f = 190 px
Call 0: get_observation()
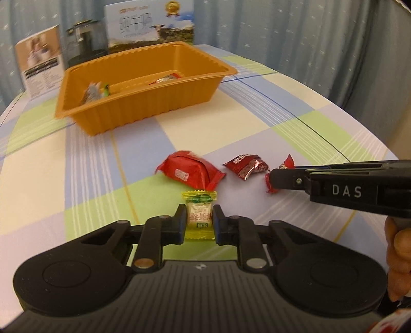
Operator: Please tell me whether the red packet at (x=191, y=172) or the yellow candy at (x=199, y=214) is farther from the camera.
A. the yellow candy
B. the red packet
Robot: B
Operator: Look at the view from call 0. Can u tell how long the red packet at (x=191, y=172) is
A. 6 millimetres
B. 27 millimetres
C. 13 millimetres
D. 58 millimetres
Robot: D
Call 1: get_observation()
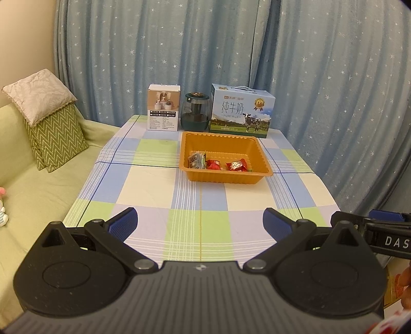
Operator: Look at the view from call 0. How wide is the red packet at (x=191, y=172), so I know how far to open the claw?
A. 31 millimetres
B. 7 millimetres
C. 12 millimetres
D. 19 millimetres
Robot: A
